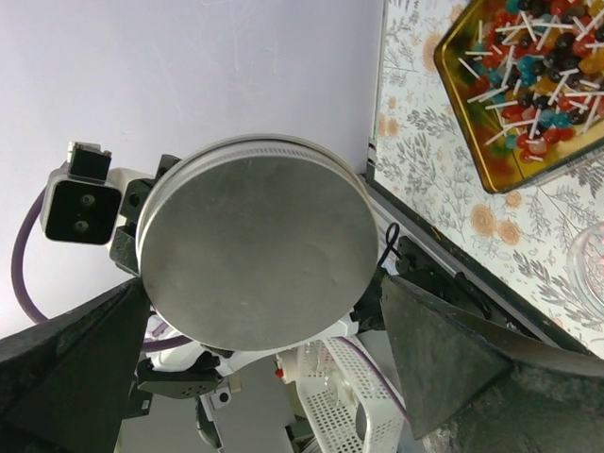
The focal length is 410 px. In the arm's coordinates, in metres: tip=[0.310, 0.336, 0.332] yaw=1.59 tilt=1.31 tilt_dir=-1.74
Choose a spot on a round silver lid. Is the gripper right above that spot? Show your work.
Round silver lid: at (256, 238)
Spot straight below the gripper: (264, 281)
Offset right in the picture ≈ 0.003 m
Offset up in the picture ≈ 0.025 m
Picture right, in the arm's axes = (cos(yaw), sin(yaw)) = (cos(1.59), sin(1.59)) = (-0.019, 1.000)
Picture up, in the arm's axes = (-sin(yaw), cos(yaw)) = (-1.000, -0.019)
Move = offset right * picture right + offset up * picture up = 0.003 * (-0.019, 1.000) + 0.025 * (-1.000, -0.019) = (-0.025, 0.003) m
Target = tip + move = (0.310, 0.336) + (-0.025, 0.003) = (0.285, 0.339) m
Length of the move = sqrt((-0.025)^2 + 0.003^2) = 0.025 m
Lined up (within 0.02 m)? 0.025 >= 0.02, so no
